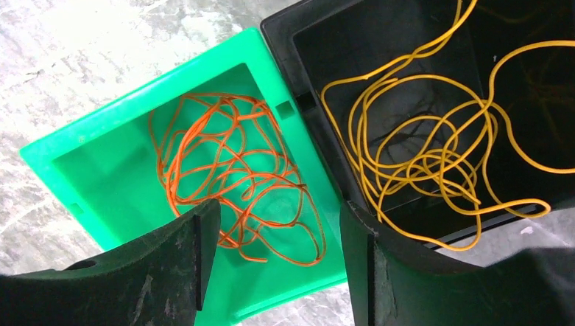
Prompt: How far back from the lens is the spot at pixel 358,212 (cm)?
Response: 11.9

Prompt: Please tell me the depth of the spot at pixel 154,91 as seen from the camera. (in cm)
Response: 13.2

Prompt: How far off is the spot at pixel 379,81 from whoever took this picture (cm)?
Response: 20.2

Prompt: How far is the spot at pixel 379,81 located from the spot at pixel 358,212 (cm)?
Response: 11.3

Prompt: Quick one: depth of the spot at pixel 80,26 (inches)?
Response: 7.7

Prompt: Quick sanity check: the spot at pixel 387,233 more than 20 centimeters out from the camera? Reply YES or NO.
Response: NO

